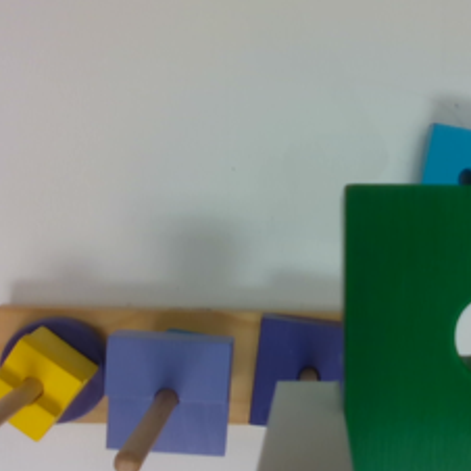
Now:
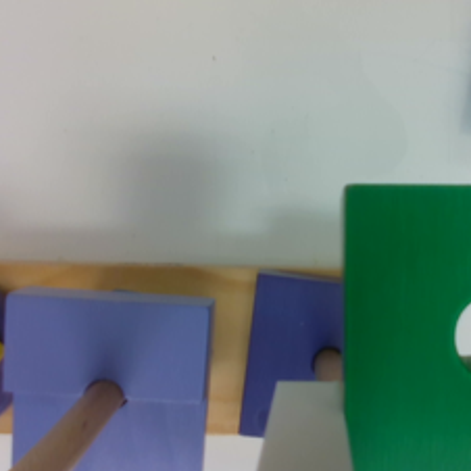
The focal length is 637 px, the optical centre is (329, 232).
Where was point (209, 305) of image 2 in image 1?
[231, 341]
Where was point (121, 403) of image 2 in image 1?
[176, 403]
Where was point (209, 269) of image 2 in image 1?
[229, 313]
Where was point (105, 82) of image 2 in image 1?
[159, 186]
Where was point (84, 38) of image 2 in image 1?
[146, 157]
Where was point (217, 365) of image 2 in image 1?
[234, 378]
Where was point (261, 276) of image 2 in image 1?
[264, 319]
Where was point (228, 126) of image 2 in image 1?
[242, 214]
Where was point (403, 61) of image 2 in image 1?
[361, 170]
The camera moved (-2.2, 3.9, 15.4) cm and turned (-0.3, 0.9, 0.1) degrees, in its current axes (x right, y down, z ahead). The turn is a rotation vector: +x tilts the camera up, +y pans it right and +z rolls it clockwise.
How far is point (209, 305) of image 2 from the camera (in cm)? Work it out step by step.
Match in image 1: (231, 341)
Lens distortion: small
Corrected for the turn = (231, 341) rotated by (0.3, -0.9, -0.1) degrees = (221, 338)
Disparity in y = 338 - 305 = 33 px
Pixels from centre = 338 - 232 = 106 px
Depth = (focal length × move down - pixels from centre × move ahead) / disparity = (637 × 3.9 - 106 × 15.4) / 33 = (2484.3 - 1632.4) / 33 = 851.9 / 33 = 25.8 cm
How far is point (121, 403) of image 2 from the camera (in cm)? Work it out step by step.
Match in image 1: (176, 403)
Lens distortion: small
Corrected for the turn = (176, 403) rotated by (0.3, -0.9, -0.1) degrees = (166, 400)
Disparity in x = 166 - 121 = 45 px
Pixels from centre = 166 - 329 = -163 px
Depth = (focal length × move right - pixels from centre × move ahead) / disparity = (637 × (-2.2) - (-163) × 15.4) / 45 = (-1401.4 - (-2510.2)) / 45 = 1108.8 / 45 = 24.6 cm
